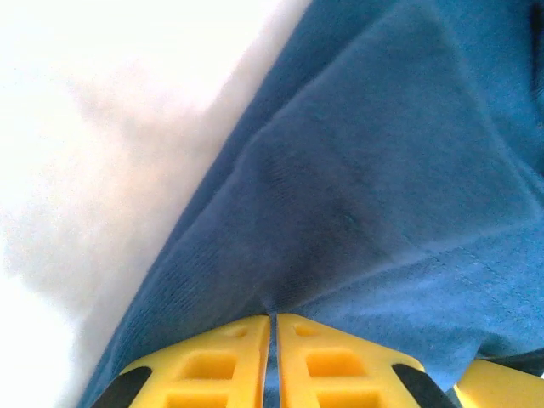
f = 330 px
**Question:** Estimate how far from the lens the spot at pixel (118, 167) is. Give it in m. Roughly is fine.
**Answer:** Around 0.06 m.

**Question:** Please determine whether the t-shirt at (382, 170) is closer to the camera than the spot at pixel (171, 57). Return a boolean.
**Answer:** False

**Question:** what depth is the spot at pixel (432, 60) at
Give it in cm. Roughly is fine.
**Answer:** 8 cm.

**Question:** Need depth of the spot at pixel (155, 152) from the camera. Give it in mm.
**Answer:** Close to 63 mm.

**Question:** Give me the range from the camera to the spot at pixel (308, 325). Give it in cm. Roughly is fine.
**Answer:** Looks like 8 cm.

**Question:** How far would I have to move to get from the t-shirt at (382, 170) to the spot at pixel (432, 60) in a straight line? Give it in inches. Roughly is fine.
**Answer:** Estimated: 1 in.

